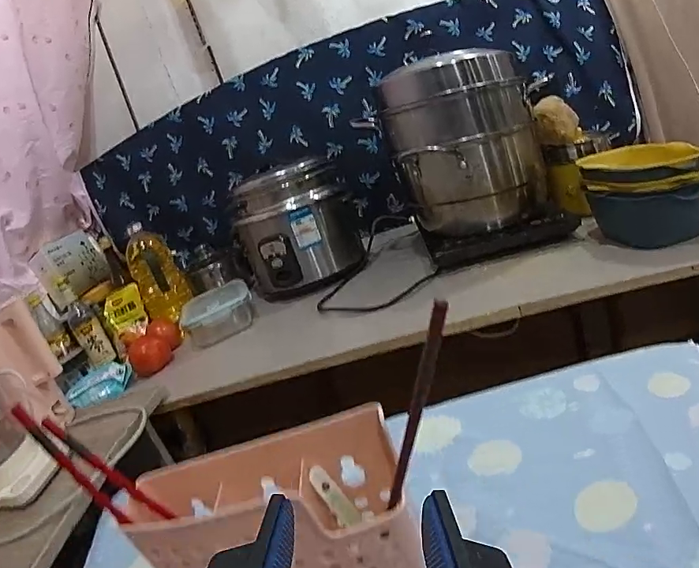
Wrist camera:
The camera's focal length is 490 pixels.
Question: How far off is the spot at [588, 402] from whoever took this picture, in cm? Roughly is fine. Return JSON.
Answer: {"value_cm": 44}

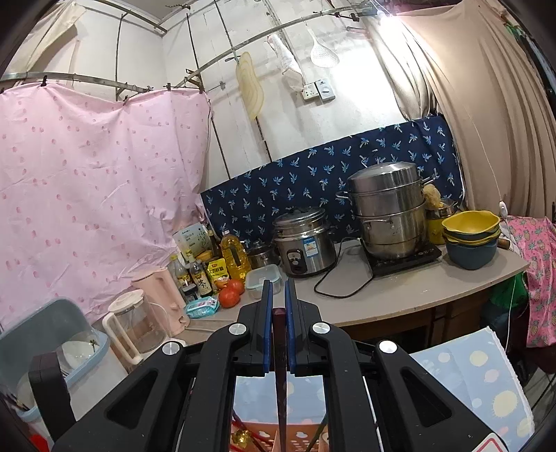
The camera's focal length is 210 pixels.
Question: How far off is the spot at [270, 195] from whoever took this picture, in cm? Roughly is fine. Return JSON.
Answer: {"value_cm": 114}

